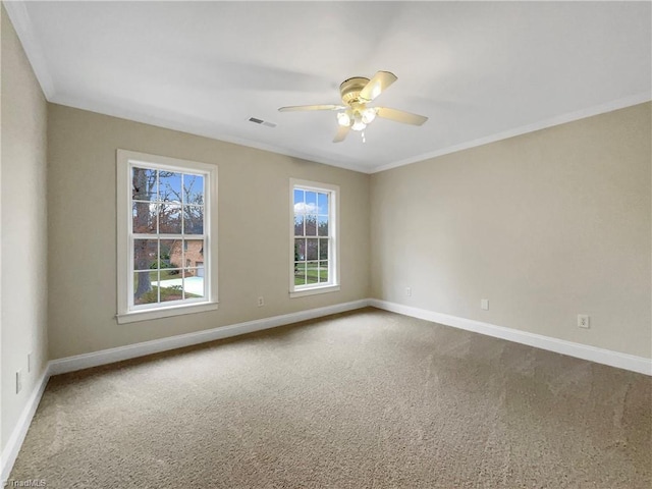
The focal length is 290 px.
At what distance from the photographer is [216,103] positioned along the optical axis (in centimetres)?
283

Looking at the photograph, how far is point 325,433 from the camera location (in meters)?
1.83

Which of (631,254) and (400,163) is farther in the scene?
(400,163)

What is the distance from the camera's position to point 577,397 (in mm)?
2244

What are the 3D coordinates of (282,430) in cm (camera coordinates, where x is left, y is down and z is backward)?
(28, 119, -186)

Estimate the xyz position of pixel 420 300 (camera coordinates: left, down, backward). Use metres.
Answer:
(-1.47, 0.86, -4.54)

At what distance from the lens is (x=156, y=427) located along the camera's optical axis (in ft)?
6.22

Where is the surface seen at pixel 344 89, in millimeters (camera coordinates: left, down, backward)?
(-150, -1237, -2320)

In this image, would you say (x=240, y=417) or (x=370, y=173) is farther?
(x=370, y=173)

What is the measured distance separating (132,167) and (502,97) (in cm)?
375

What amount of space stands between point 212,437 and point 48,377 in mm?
1871

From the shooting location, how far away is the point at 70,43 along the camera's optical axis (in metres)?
1.97

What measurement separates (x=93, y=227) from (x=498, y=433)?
3.73 metres

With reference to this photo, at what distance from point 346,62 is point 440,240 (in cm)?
292

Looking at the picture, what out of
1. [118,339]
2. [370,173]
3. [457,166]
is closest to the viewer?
[118,339]

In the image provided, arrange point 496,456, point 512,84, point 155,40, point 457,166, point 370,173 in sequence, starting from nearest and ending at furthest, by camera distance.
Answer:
point 496,456
point 155,40
point 512,84
point 457,166
point 370,173

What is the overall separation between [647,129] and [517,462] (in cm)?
309

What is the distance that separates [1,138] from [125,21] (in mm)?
966

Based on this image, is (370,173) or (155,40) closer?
(155,40)

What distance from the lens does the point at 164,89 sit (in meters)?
2.56

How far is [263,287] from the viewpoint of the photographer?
4016mm

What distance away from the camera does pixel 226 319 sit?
12.1 ft

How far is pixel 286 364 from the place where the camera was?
2873mm
